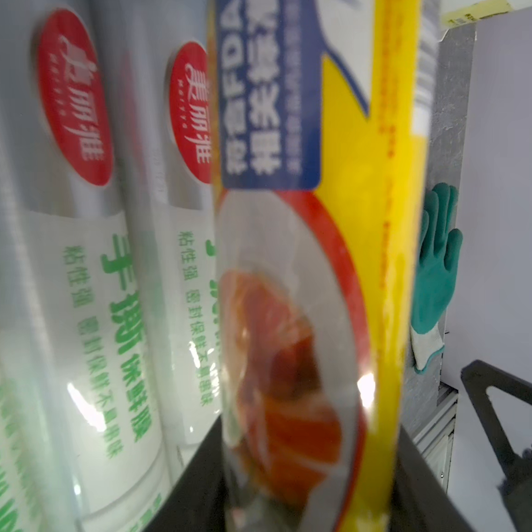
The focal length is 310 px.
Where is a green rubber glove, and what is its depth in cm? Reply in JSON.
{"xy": [439, 242], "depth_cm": 37.3}
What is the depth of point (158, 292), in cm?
13.0
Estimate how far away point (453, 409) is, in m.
0.575
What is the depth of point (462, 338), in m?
0.538
